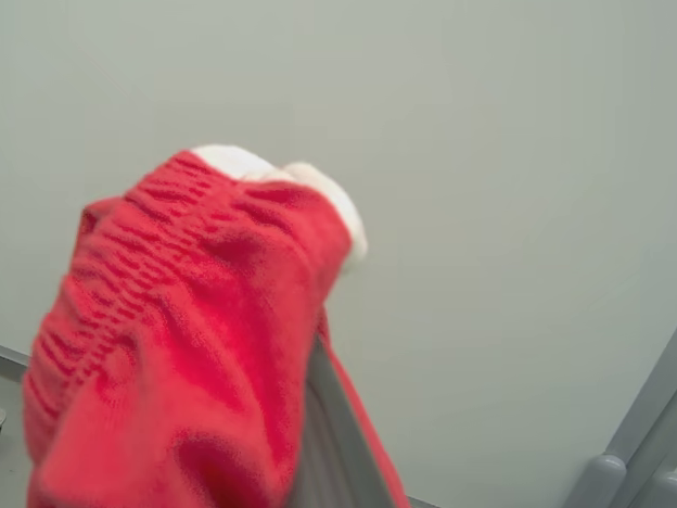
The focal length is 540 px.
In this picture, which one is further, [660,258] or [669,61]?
[660,258]

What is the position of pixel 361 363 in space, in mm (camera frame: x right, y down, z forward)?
(26, 133, 681)

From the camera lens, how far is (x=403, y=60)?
0.542 metres

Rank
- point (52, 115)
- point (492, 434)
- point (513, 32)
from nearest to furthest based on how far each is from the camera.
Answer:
point (513, 32)
point (52, 115)
point (492, 434)

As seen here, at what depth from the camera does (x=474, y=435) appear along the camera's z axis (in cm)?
70.1

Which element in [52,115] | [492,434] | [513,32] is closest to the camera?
[513,32]

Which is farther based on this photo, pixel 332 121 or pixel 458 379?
pixel 458 379

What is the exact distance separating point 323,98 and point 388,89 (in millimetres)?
67

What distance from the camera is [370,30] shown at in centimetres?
53.1

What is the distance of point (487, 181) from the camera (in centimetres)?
58.7

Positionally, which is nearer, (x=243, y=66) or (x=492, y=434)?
(x=243, y=66)

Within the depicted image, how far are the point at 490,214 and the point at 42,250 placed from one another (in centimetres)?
56.7

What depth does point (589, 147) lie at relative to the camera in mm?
566

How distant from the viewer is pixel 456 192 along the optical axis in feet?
1.947

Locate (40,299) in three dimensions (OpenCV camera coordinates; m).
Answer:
(-0.423, 0.069, 0.701)

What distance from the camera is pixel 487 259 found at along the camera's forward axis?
618 mm

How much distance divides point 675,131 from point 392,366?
0.374 meters

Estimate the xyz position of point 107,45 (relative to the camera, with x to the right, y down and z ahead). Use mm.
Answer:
(-260, -240, 557)

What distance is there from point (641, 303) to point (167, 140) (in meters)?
0.538

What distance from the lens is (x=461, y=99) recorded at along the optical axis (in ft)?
1.823

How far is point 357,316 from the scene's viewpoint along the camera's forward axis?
659 millimetres

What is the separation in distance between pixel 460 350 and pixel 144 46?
50.1 cm

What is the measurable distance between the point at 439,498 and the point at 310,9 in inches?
24.42
